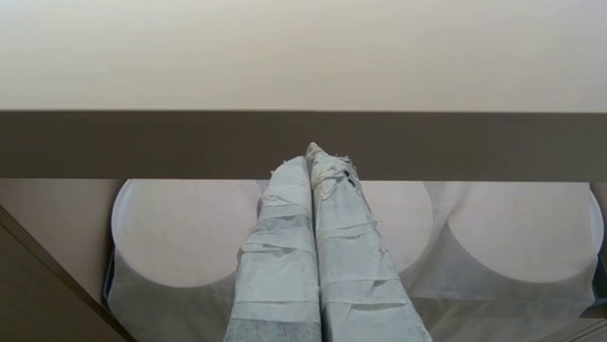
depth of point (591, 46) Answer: 0.341 meters from the camera.
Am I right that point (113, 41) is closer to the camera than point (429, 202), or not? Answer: Yes.
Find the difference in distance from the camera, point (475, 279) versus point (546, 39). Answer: Around 0.338 meters, I think.
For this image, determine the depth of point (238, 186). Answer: I'd estimate 0.735 meters.
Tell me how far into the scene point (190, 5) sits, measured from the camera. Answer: 0.351 meters from the camera.
